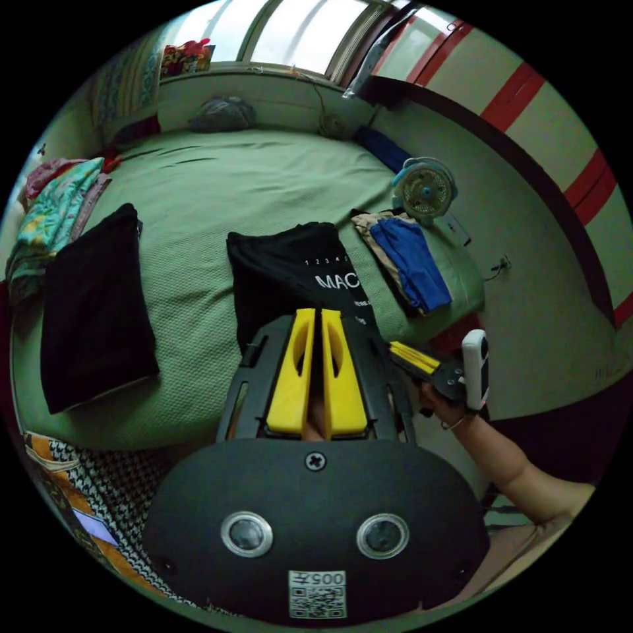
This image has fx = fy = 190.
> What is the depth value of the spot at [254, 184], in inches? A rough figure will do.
26 inches.
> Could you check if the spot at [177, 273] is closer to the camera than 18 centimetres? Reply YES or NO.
NO
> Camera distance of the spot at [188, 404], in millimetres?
The depth is 346 millimetres.
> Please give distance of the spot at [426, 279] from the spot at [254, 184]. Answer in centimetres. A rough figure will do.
Close to 82 centimetres.
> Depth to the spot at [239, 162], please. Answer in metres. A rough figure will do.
Maybe 0.71 metres.
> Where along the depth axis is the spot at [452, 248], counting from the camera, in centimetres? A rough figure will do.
Around 102 centimetres.
